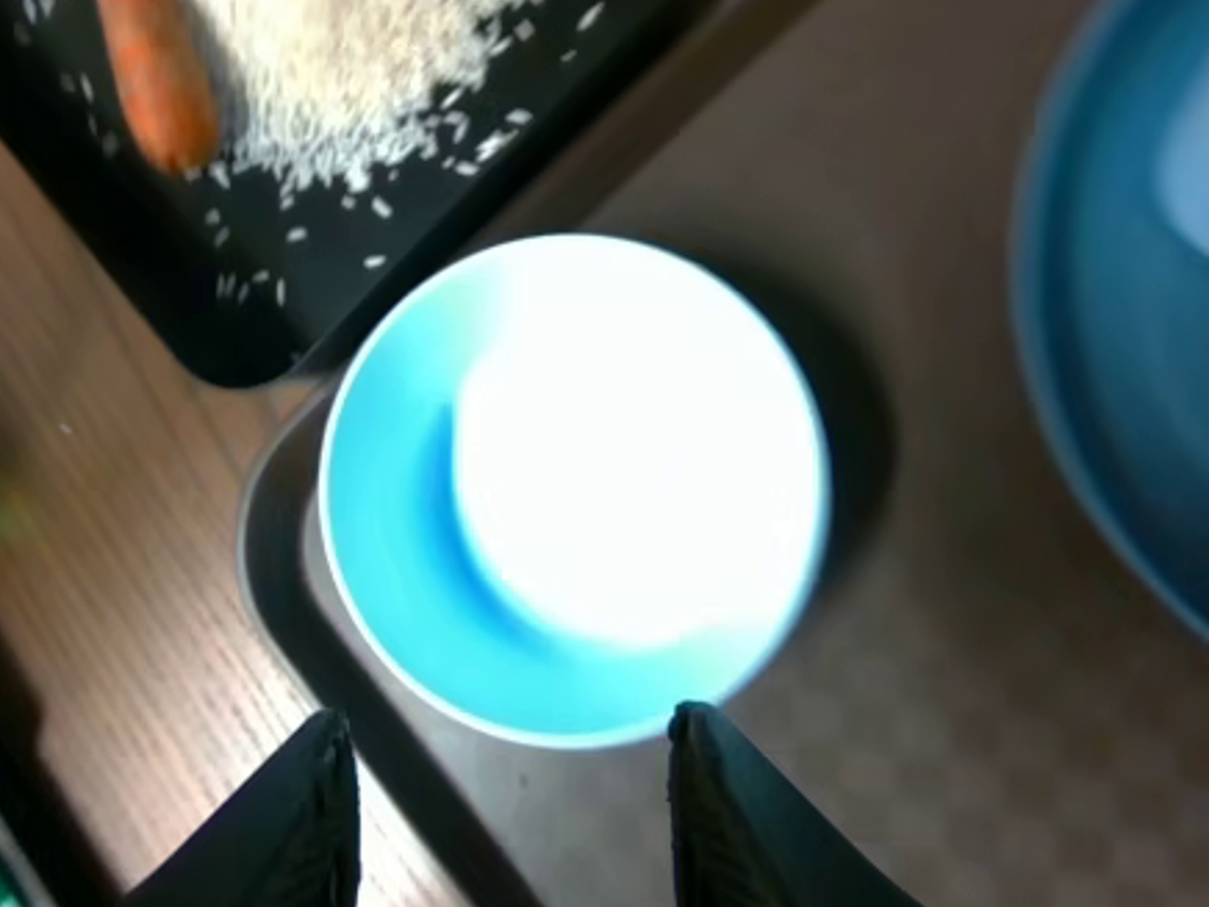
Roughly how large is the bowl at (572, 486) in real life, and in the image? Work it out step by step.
Physical size ≈ 11.9 cm
Edge pixels: (573, 237), (573, 747)
Size in pixels = 747 − 237 = 510 px
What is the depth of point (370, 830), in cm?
26.6
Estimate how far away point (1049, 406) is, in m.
0.183
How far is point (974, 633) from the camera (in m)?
0.229
